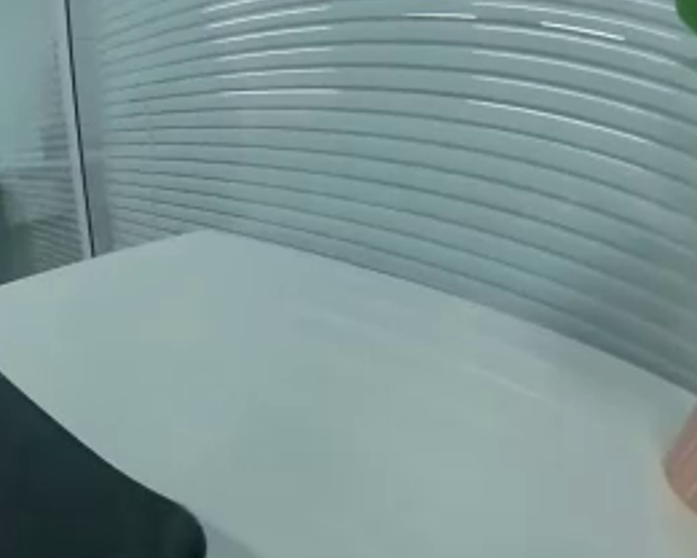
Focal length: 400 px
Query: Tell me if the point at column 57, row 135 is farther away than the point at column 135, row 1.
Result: Yes
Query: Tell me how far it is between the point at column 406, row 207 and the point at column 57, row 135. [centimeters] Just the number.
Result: 71
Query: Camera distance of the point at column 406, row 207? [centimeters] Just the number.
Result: 45
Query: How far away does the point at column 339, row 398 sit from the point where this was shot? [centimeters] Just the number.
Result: 25
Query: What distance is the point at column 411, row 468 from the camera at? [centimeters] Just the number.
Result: 20
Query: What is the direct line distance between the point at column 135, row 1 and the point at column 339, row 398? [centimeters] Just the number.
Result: 65
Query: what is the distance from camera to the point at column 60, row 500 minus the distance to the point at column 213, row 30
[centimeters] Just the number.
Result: -38
